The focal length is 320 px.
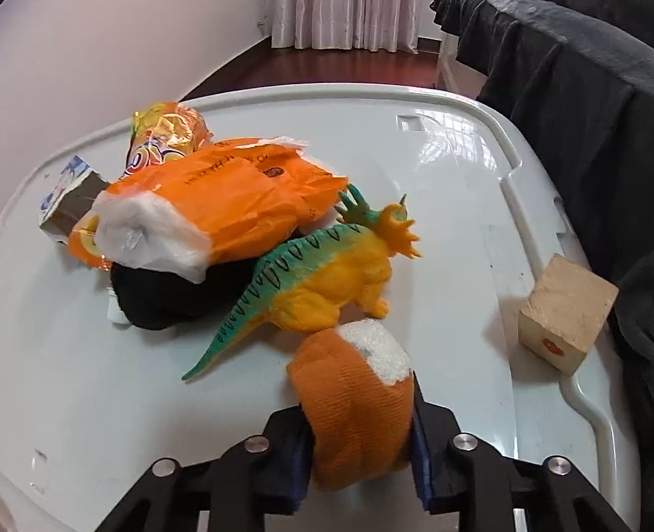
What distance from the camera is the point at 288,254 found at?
0.363 feet

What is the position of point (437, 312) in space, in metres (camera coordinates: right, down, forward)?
(0.052, 0.022, 0.141)

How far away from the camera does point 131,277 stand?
0.116 metres

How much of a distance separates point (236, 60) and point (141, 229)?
5.441 ft

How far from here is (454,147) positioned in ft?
0.732

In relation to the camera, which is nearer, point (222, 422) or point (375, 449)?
point (375, 449)

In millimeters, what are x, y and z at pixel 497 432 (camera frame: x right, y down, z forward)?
(70, 68, 104)

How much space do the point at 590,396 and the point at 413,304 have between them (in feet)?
0.334

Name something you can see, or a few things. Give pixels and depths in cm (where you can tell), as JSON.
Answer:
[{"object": "orange sock", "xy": [355, 414], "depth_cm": 8.2}, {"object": "orange plastic bag", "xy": [237, 200], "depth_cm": 10.6}, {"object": "wooden cube", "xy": [567, 304], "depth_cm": 9.9}, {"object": "dark blanket", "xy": [640, 134]}, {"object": "white table", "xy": [104, 405], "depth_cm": 12.3}, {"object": "toy dinosaur", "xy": [328, 277], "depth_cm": 11.2}]

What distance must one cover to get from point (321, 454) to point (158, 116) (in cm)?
24.1

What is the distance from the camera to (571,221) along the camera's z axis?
16.8 centimetres

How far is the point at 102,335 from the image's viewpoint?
0.148 m

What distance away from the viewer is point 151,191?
0.103m

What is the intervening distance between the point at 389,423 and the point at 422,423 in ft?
0.034

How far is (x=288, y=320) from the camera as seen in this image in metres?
0.111

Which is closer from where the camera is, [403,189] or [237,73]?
[403,189]

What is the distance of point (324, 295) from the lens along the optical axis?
0.372ft
